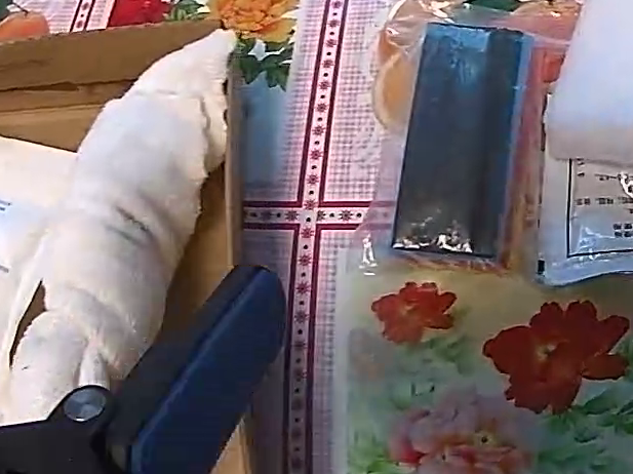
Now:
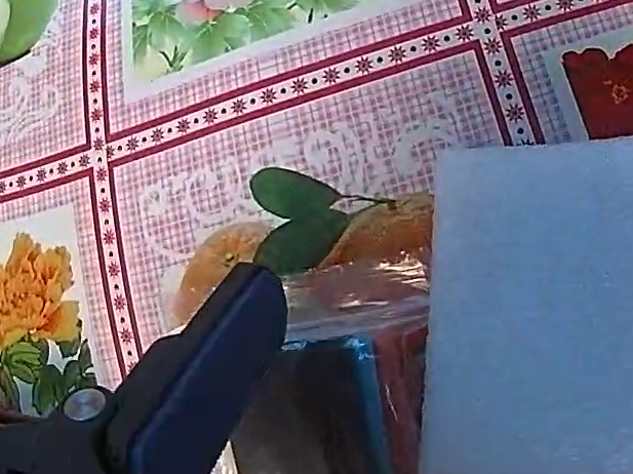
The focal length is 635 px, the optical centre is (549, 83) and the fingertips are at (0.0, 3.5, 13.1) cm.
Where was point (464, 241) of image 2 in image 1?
out of view
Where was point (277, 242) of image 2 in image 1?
[470, 5]
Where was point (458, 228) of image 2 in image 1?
out of view
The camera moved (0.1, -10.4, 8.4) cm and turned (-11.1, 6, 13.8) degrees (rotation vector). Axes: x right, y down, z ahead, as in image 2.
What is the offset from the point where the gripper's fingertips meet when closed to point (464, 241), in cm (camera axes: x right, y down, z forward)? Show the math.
In image 1: out of view, so can't triangulate
Depth ≈ 12.4 cm
Right of the camera = (x - centre x) × depth / focal length = (464 - 549) × 12.4 / 635 = -1.7 cm
Down from the camera = (y - centre y) × depth / focal length = (241 - 83) × 12.4 / 635 = 3.1 cm
From the fingertips = (right, down, depth) - fingertips = (-1.7, 3.1, 12.4) - (0.0, 3.5, 13.1) = (-1.7, -0.4, -0.7) cm
Would the fingertips close on that exact spot? yes
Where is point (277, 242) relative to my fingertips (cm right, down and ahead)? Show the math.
In image 1: (470, 5)
Lens distortion: large, but it has little effect on this depth
Without the rotation = (470, 5) rotated by (11.1, -6, -13.8) degrees = (364, -95)
Shift in y = -95 - 242 = -337 px
Pixels from centre = -95 - 83 = -178 px
Depth = (focal length × move down - pixels from centre × move ahead) / shift = (635 × (-10.4) - (-178) × 8.4) / (-337) = (-6604 - (-1495.2)) / (-337) = -5108.8 / (-337) = 15.2 cm
Right of the camera ≈ -7.1 cm
Down from the camera ≈ 4.1 cm
From the fingertips = (right, down, depth) - fingertips = (-7.1, 4.1, 15.2) - (0.0, 3.5, 13.1) = (-7.1, 0.6, 2.1) cm
Would the fingertips close on that exact spot? no
